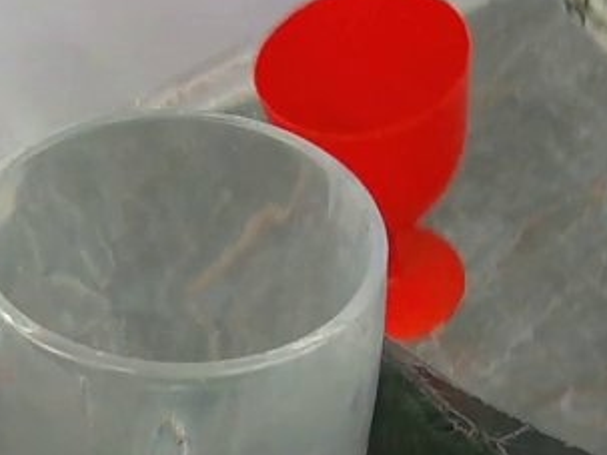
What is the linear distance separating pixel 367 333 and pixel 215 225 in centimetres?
3.9

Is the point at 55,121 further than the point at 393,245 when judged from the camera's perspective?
Yes

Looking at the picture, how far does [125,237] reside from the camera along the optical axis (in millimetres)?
133

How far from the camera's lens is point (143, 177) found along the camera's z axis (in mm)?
130

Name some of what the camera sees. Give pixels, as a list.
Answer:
- clear wine glass (167, 387)

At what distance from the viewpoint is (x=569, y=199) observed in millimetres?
452

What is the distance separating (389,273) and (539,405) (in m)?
0.10

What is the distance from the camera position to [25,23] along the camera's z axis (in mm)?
463

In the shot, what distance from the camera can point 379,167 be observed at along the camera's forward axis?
30.2 centimetres

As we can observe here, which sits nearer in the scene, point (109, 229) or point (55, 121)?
point (109, 229)

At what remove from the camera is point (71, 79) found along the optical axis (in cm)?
50.4

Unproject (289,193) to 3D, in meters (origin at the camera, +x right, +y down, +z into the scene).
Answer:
(-0.003, -0.005, 0.128)

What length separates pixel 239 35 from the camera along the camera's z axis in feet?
1.76

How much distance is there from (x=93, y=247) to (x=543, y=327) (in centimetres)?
32.4

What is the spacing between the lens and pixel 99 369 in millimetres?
90

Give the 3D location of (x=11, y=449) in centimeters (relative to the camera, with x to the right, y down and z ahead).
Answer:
(-4.1, 3.1, 10.3)

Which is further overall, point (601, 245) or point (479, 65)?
point (479, 65)

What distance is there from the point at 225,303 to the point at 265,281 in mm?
10
